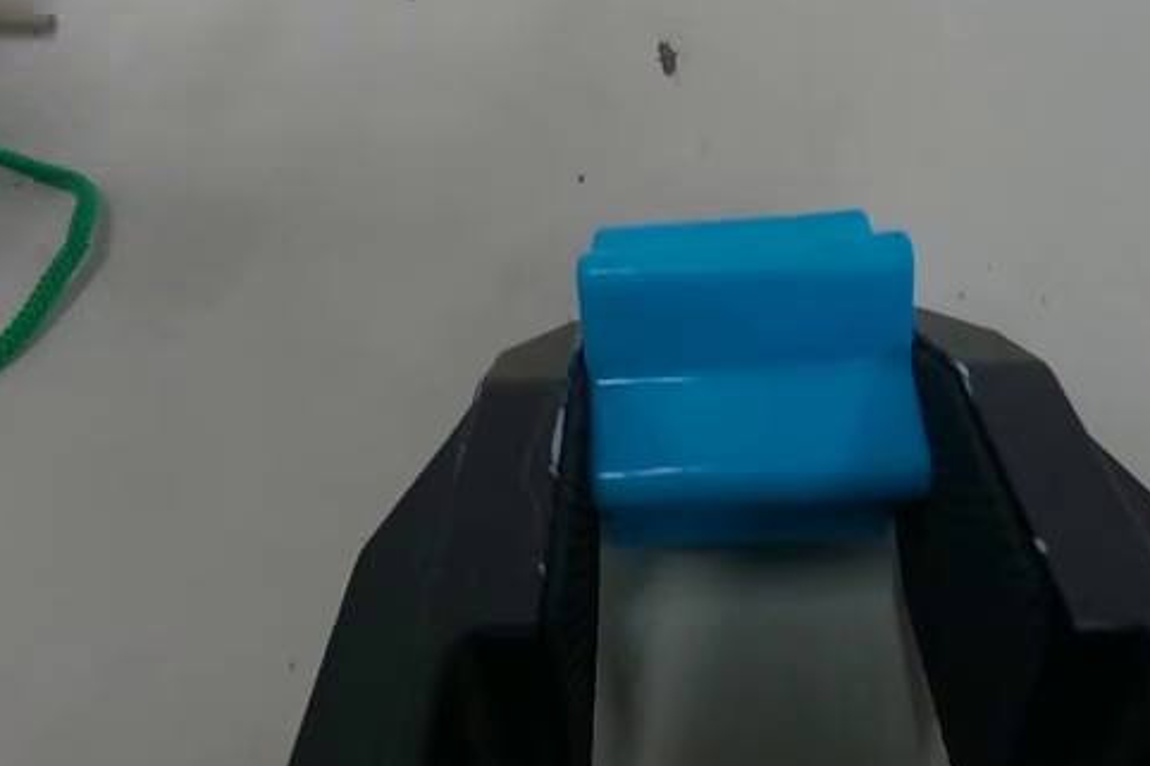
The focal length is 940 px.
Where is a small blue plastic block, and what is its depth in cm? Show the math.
Pixel: (747, 342)
Edge pixels: (743, 221), (764, 540)
Span in the image = √((764 - 743)² + (540 - 221)²) = 320 px
Real span ≈ 2.9 cm
Distance = focal length × real span / span in the image = 940 × 2.9 / 320 = 8.5 cm
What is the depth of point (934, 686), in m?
0.077
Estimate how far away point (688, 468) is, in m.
0.078
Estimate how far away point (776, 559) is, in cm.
9.5
